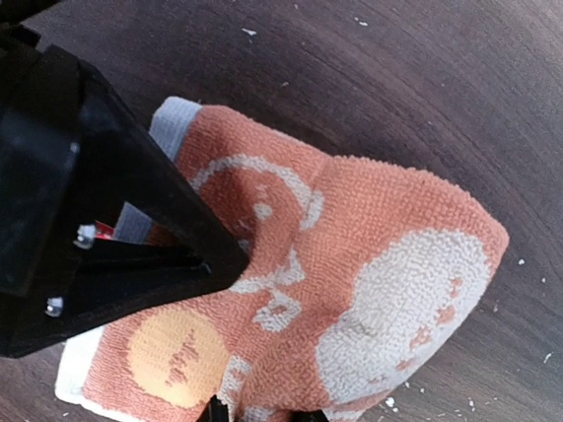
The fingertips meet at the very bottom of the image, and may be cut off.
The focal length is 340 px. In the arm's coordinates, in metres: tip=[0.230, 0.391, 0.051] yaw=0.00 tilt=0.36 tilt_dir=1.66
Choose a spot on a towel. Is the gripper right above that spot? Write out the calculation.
Towel: pixel (375, 255)
Spot straight below the gripper: (261, 413)
Error right in the image ~ 0.031 m
Error up in the image ~ 0.049 m
Image right, in the arm's axes = (cos(yaw), sin(yaw)) = (cos(0.00), sin(0.00)) = (1.000, 0.000)
Image up, in the arm's axes = (-sin(yaw), cos(yaw)) = (0.000, 1.000)
Move = error right * image right + error up * image up = 0.031 * (1.000, 0.000) + 0.049 * (0.000, 1.000) = (0.031, 0.049) m
Target = tip + move = (0.230, 0.391) + (0.031, 0.049) = (0.261, 0.440) m
Distance to move = sqrt(0.031**2 + 0.049**2) = 0.058 m
Lined up (within 0.02 m)? 0.058 >= 0.02, so no
